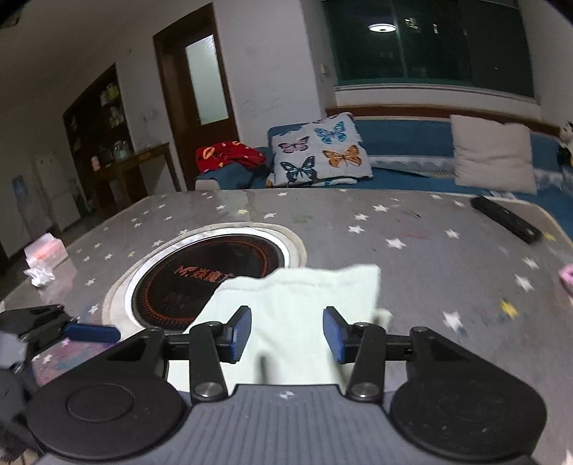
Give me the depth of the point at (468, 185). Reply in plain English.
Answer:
Depth: 1.30 meters.
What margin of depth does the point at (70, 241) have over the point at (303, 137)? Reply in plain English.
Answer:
Depth difference is 1.20 meters.
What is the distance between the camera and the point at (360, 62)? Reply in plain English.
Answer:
The point at (360, 62) sits about 2.02 meters away.
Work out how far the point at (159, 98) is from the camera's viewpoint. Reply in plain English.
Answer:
I'd say 2.30 meters.
